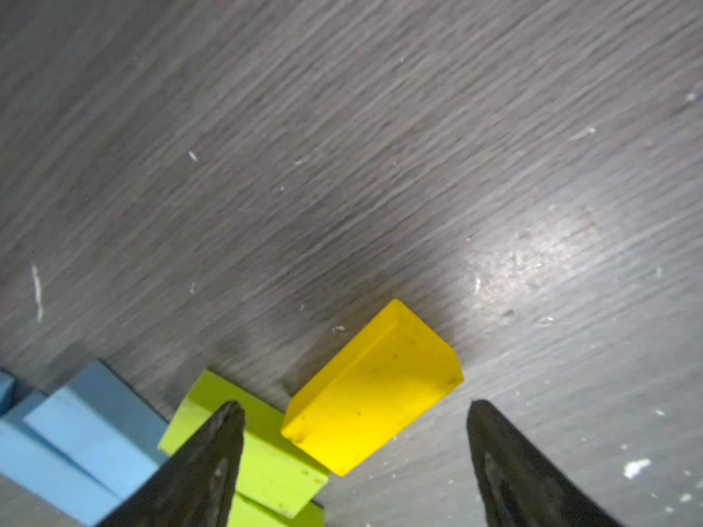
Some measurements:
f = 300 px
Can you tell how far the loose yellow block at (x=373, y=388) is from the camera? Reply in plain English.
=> From the lens, the loose yellow block at (x=373, y=388) is about 9.4 centimeters away.
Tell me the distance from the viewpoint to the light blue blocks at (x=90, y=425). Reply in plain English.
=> In this image, the depth of the light blue blocks at (x=90, y=425) is roughly 10.8 centimeters.
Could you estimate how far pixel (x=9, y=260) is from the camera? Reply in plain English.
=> Along the camera's viewing axis, pixel (x=9, y=260) is 10.2 centimeters out.
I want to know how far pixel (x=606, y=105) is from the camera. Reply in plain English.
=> The photo places pixel (x=606, y=105) at a depth of 7.6 centimeters.
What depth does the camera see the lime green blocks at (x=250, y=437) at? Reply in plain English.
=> The distance between the lens and the lime green blocks at (x=250, y=437) is 10.6 centimeters.
